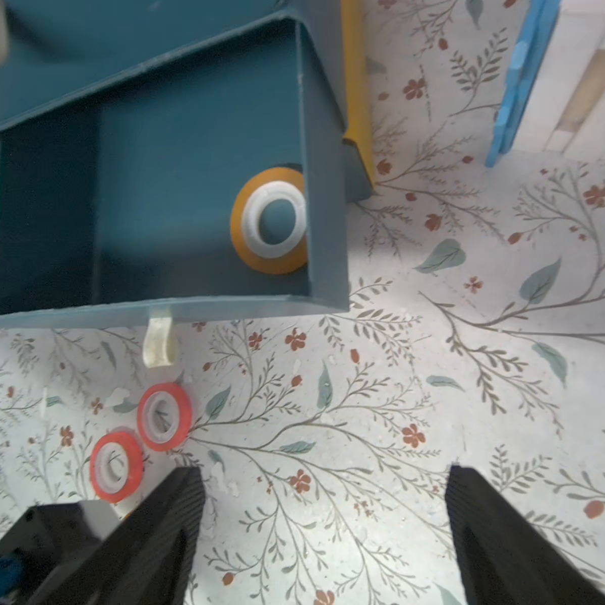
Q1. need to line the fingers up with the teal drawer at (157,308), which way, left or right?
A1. Left

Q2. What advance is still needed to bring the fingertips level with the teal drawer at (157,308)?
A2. 6.1cm

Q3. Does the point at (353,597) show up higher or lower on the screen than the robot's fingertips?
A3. Lower

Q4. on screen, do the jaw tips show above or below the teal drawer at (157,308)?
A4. Below

